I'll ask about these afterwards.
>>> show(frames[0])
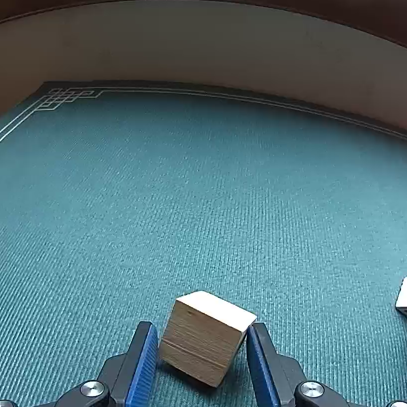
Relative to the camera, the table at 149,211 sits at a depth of 0.191 metres.
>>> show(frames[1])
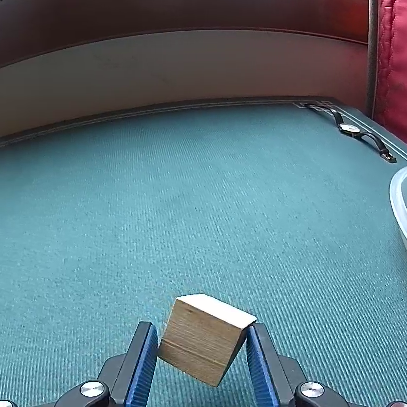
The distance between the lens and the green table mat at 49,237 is 0.229 metres.
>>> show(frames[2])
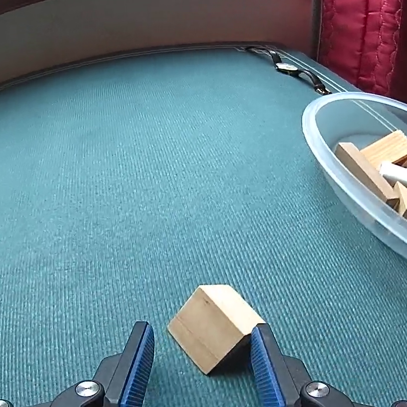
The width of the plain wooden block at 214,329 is 0.035 metres.
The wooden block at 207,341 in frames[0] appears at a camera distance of 0.115 metres.
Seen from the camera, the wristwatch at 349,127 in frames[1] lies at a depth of 0.375 metres.
